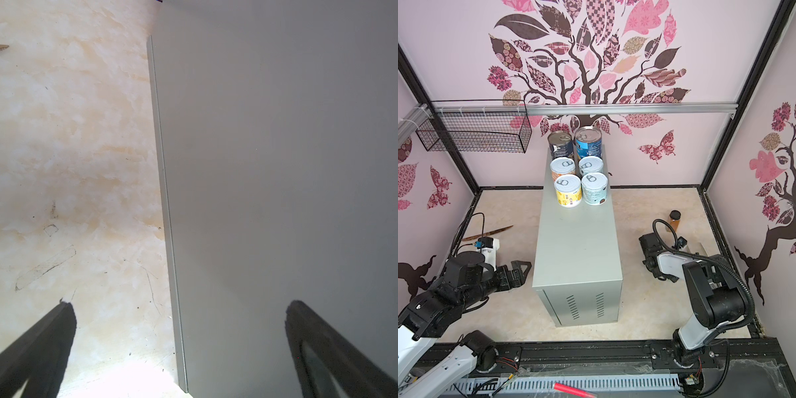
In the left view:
(1) Please report the distance between the lens and the spot at (132, 57). In inches, please. Roughly is fine. Tell me briefly.
Solution: The range from the camera to the spot at (132, 57) is 15 in.
(2) depth from camera for the spot at (83, 156)
In inches, please. Roughly is fine. Tell me briefly.
Solution: From the viewpoint of this photo, the spot at (83, 156) is 12 in away.
(3) depth from camera for the spot at (110, 173)
In inches, please. Roughly is fine. Tell me briefly.
Solution: The estimated depth of the spot at (110, 173) from the camera is 12 in.
(4) What's the distance to the spot at (85, 29) from the camera position? In inches, please. Roughly is fine. Tell me briefly.
Solution: From the lens, the spot at (85, 29) is about 14 in away.
(5) What's the depth of the spot at (158, 252) in this frame? In inches, please. Roughly is fine. Tell me briefly.
Solution: Seen from the camera, the spot at (158, 252) lies at a depth of 13 in.
(6) Compute the norm of the vector from the spot at (132, 57) to the spot at (83, 156). In inches, please. Roughly is fine. Tell me briefly.
Solution: The estimated distance from the spot at (83, 156) to the spot at (132, 57) is 8 in.
(7) For this image, determine the depth of the spot at (42, 105). In inches, please. Roughly is fine. Tell me briefly.
Solution: The camera sees the spot at (42, 105) at a depth of 11 in.
